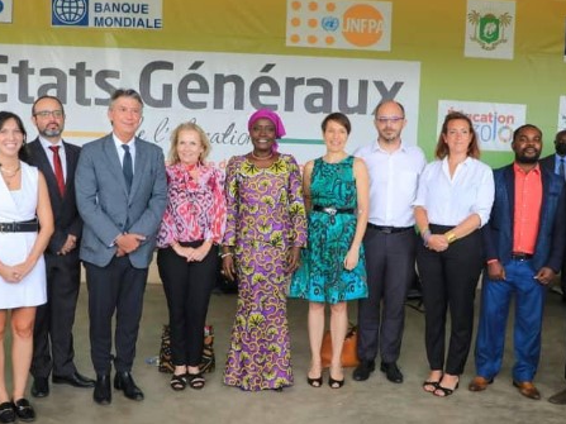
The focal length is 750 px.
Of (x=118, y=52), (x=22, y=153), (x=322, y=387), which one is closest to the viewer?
(x=22, y=153)

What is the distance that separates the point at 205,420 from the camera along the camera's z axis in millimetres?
3648

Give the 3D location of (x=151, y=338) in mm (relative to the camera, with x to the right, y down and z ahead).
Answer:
(-938, 901, 5256)

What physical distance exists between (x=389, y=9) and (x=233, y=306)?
3178 mm

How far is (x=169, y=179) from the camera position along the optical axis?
393 cm

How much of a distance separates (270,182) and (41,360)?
5.22ft

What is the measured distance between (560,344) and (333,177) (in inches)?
97.9

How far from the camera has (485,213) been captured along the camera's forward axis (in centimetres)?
402

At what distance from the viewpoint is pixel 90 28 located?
689 cm

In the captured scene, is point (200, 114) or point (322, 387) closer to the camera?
point (322, 387)

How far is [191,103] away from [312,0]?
148 cm

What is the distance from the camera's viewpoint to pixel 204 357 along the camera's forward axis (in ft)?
14.4

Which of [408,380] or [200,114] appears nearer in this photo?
[408,380]

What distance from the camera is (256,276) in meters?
3.97

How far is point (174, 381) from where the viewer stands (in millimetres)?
4097

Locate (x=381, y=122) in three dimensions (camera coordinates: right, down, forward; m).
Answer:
(0.54, -0.49, 4.13)

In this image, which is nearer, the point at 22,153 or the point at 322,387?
the point at 22,153

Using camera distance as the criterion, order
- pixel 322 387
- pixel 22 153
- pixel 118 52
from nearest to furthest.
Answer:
1. pixel 22 153
2. pixel 322 387
3. pixel 118 52

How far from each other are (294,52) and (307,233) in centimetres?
348

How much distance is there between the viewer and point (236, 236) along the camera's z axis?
4004mm

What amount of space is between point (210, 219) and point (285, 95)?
3449mm

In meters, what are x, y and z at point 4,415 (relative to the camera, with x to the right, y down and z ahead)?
(-1.33, 0.97, 3.50)

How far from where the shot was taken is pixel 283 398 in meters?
4.01
